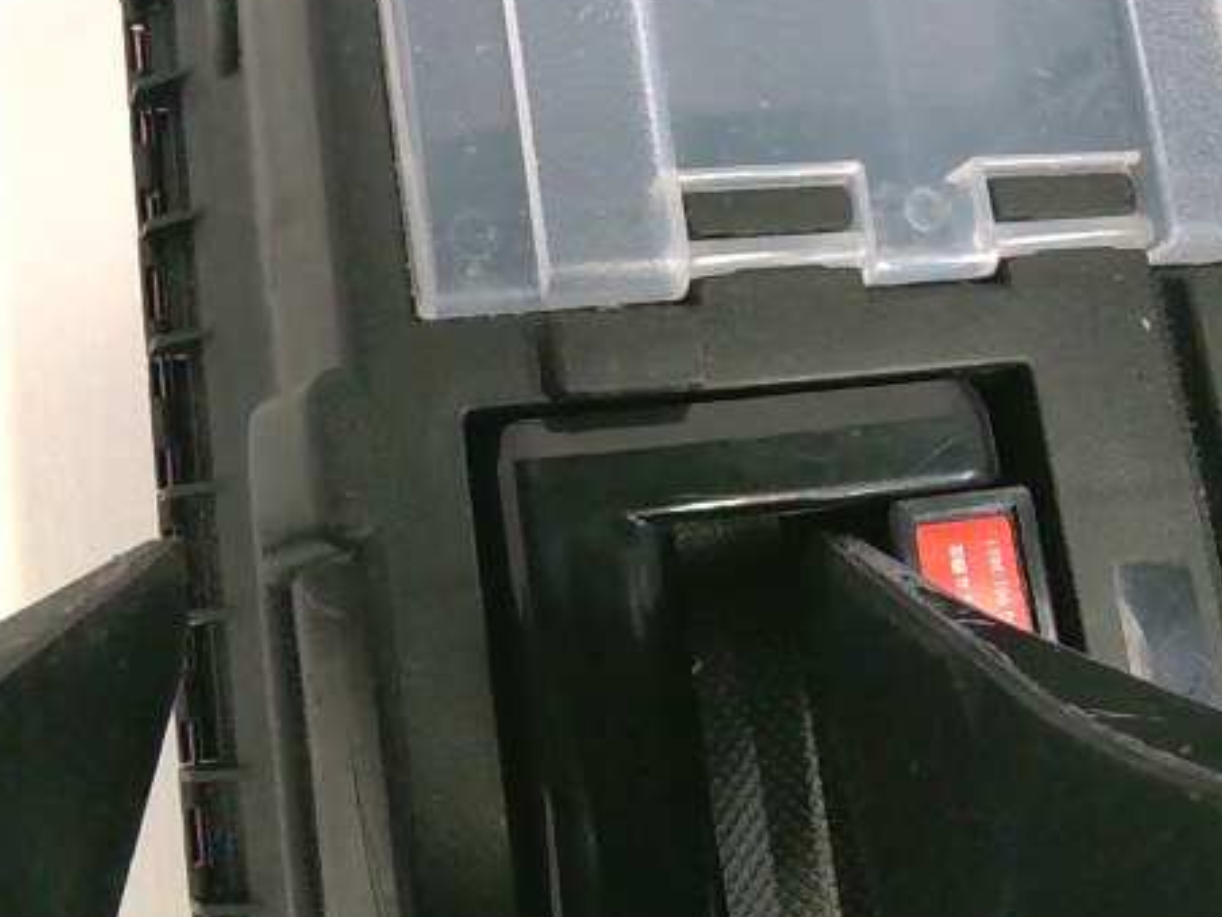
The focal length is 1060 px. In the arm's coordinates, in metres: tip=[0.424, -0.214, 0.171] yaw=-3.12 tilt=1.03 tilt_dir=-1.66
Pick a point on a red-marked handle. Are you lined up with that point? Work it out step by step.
Red-marked handle: pixel (612, 734)
Where the gripper would land if lowered vertically: (493, 569)
Offset right in the picture ≈ 0.013 m
Offset up in the picture ≈ -0.021 m
Picture right, in the arm's axes = (cos(yaw), sin(yaw)) = (cos(-3.12), sin(-3.12)) = (-1.000, -0.022)
Picture up, in the arm's axes = (-sin(yaw), cos(yaw)) = (0.022, -1.000)
Move = offset right × picture right + offset up × picture up = 0.013 × (-1.000, -0.022) + (-0.021) × (0.022, -1.000) = (-0.013, 0.021) m
Target = tip + move = (0.424, -0.214) + (-0.013, 0.021) = (0.411, -0.193) m
Distance to move = √((-0.013)² + 0.021²) = 0.025 m
Lined up (within 0.02 m)? 0.025 ≥ 0.02, so no
